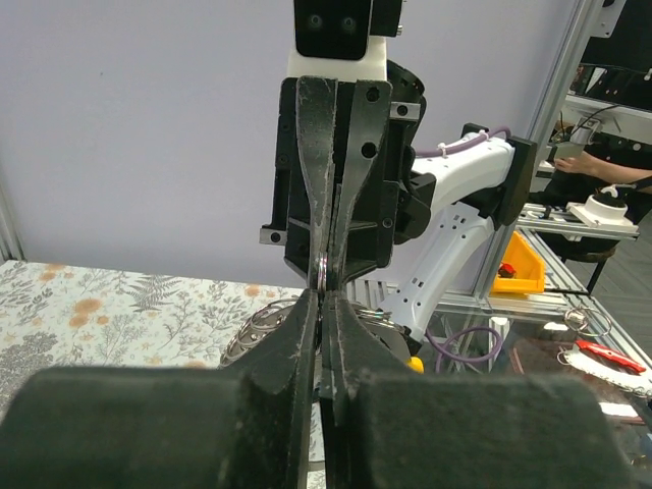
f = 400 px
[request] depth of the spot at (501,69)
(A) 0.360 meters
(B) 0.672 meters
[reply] (B) 0.672 meters
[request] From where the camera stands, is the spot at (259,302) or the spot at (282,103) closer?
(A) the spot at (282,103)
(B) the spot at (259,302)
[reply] (A) the spot at (282,103)
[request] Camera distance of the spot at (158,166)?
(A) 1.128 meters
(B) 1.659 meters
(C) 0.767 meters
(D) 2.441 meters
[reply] (C) 0.767 meters
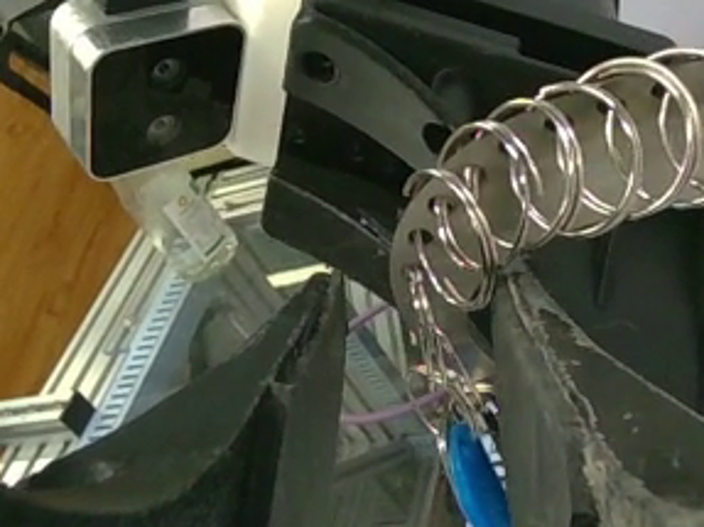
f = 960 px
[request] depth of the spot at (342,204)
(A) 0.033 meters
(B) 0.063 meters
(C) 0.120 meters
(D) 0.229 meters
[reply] (D) 0.229 meters
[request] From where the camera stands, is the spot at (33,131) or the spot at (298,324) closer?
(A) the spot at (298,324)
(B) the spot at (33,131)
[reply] (A) the spot at (298,324)
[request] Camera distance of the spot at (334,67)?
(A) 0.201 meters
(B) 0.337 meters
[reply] (A) 0.201 meters
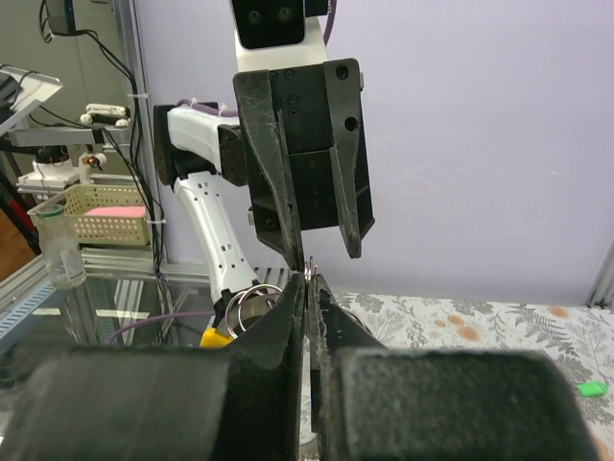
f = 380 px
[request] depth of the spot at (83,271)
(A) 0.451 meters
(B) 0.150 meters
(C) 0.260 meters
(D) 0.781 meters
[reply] (D) 0.781 meters
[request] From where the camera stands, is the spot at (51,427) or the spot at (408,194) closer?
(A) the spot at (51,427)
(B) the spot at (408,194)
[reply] (A) the spot at (51,427)
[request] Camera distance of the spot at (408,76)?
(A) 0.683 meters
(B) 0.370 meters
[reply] (A) 0.683 meters
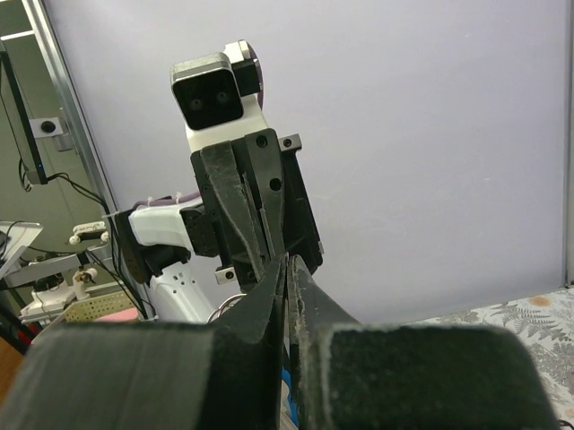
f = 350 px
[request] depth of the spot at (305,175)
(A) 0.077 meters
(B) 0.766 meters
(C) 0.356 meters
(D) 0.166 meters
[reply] (B) 0.766 meters
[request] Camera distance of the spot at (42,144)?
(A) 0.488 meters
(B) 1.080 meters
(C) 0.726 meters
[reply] (C) 0.726 meters
